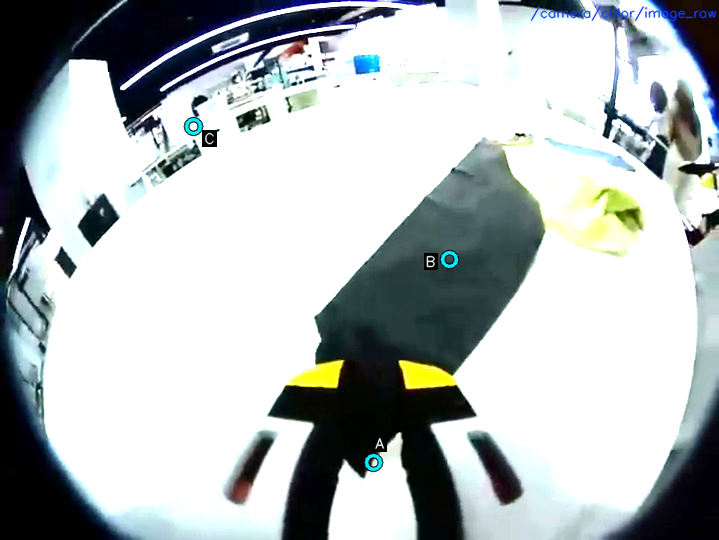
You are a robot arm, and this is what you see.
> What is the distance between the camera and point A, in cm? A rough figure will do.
roughly 10 cm
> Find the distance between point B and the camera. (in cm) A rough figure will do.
roughly 19 cm
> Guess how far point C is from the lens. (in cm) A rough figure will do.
roughly 129 cm
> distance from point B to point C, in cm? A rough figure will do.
roughly 217 cm
